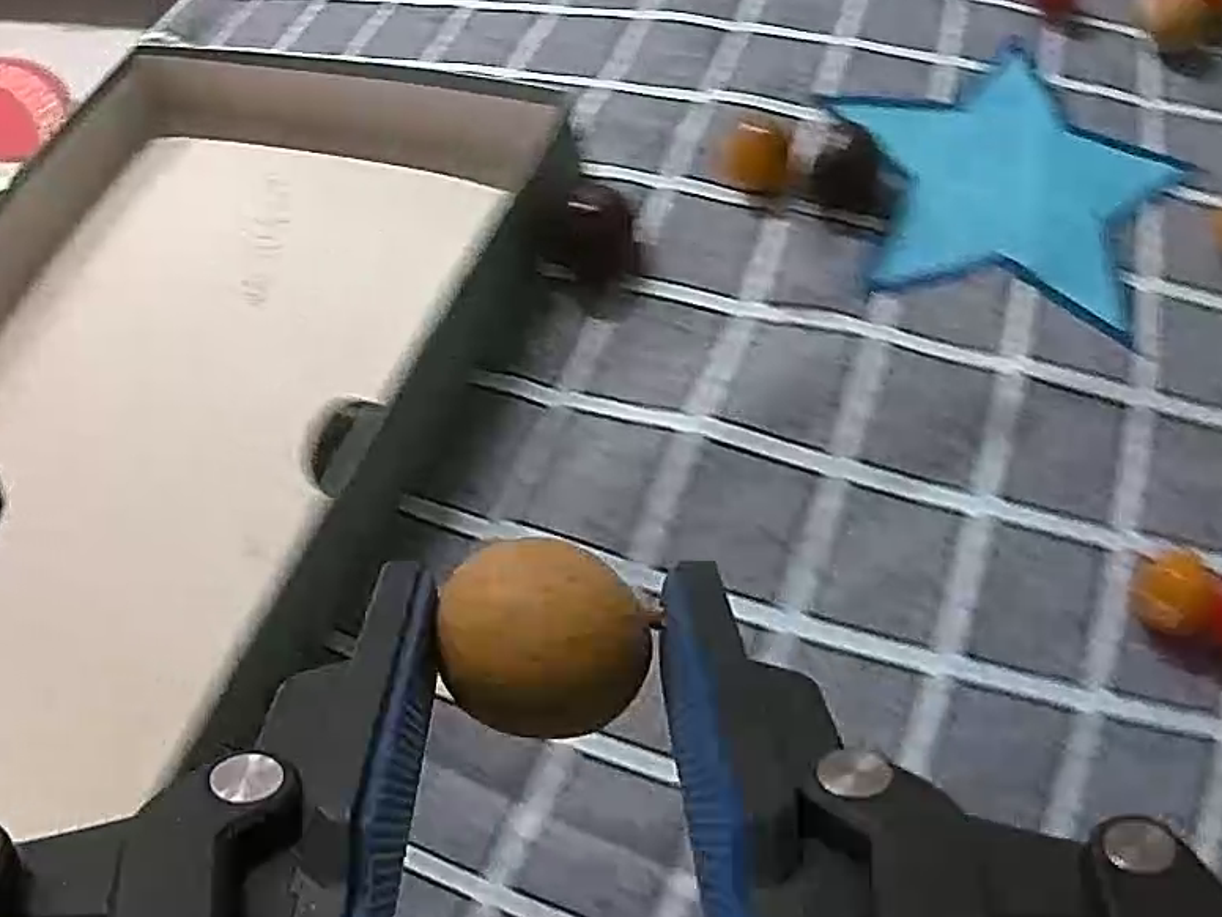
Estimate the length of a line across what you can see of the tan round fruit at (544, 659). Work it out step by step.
Real size ≈ 2.4 cm
Edge pixels: (544, 539), (544, 738)
Apparent size = 738 − 539 = 199 px
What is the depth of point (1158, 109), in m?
0.283
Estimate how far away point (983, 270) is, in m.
0.263
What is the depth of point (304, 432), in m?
0.277
